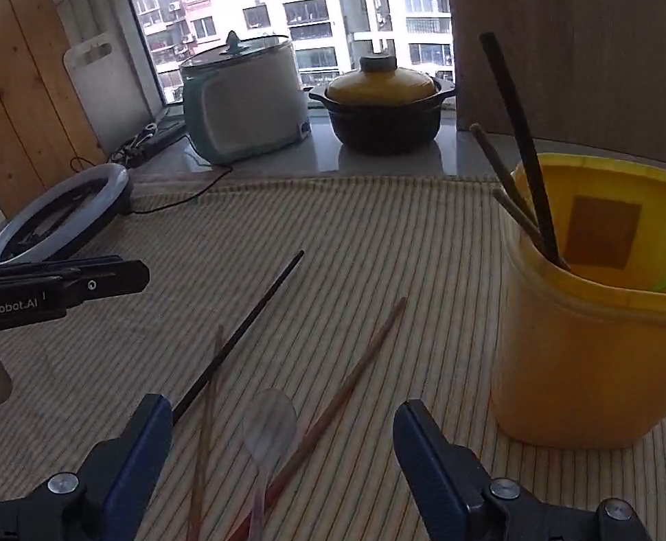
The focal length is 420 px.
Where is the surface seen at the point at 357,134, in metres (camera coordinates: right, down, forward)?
(0.034, -0.174, 0.526)

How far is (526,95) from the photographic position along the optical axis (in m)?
0.514

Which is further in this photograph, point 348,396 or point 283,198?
point 283,198

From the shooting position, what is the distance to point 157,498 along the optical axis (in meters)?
0.225

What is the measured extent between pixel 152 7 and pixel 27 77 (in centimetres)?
29.8

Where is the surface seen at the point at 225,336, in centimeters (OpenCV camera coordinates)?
(-8.6, 5.3, 32.9)

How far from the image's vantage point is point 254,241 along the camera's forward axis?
422mm

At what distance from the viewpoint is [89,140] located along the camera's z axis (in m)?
0.658

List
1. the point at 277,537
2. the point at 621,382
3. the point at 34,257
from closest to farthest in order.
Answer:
1. the point at 621,382
2. the point at 277,537
3. the point at 34,257

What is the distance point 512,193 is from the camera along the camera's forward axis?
0.507 ft

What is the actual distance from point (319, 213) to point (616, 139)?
45.8cm

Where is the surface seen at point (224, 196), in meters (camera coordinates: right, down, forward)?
(-0.130, -0.091, 0.497)

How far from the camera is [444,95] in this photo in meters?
0.496

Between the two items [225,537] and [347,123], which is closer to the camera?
[225,537]

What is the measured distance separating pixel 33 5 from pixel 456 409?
822mm

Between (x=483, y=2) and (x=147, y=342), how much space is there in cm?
57.1

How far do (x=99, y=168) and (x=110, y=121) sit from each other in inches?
8.42

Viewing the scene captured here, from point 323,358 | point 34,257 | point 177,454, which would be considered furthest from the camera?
point 34,257

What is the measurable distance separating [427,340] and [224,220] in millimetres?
268

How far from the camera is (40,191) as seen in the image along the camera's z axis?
0.572 m

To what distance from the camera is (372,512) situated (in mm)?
212

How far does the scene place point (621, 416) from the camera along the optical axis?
0.183m

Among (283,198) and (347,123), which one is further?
(347,123)
